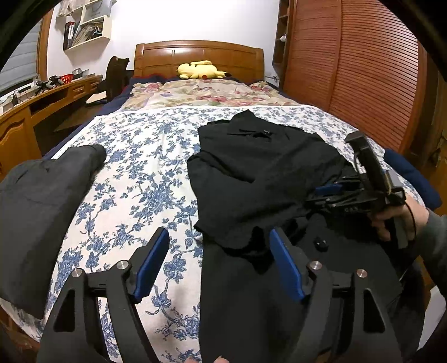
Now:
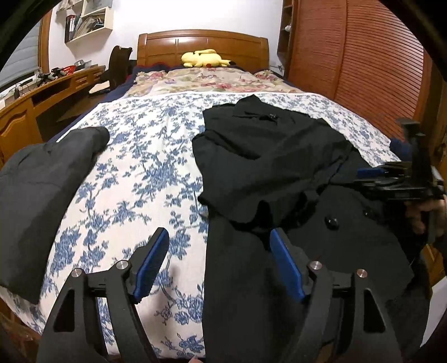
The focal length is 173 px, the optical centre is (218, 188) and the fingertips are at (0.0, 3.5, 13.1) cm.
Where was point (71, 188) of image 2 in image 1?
[70, 209]
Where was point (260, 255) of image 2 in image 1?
[254, 280]
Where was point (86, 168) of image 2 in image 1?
[84, 188]
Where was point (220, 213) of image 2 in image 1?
[214, 241]
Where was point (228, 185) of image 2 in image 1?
[222, 210]
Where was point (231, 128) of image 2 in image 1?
[226, 148]
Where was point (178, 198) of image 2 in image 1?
[174, 223]
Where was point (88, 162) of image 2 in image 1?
[86, 182]
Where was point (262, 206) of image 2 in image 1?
[256, 231]
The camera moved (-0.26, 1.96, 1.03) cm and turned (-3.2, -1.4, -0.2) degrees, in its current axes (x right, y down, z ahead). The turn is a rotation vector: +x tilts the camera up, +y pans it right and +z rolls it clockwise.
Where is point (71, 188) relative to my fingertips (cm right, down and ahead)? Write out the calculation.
Match in image 1: (70, 209)
Lens distortion: too large to triangulate
Estimated depth ~ 18.5 cm
Right of the camera ~ -21.7 cm
Down from the camera ~ 0.1 cm
From the fingertips = (right, down, depth) - fingertips = (-21.7, 0.1, 18.5) - (0.0, 3.5, 13.1) = (-21.7, -3.4, 5.4) cm
Would the fingertips close on that exact spot? no
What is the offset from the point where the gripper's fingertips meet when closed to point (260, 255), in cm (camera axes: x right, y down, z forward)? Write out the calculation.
Match in image 1: (254, 280)
Lens distortion: too large to triangulate
Estimated depth ~ 13.8 cm
Right of the camera ~ 3.6 cm
Down from the camera ~ 5.9 cm
From the fingertips = (right, down, depth) - fingertips = (3.6, 5.9, 13.8) - (0.0, 3.5, 13.1) = (3.6, 2.4, 0.7) cm
Would the fingertips close on that exact spot? no
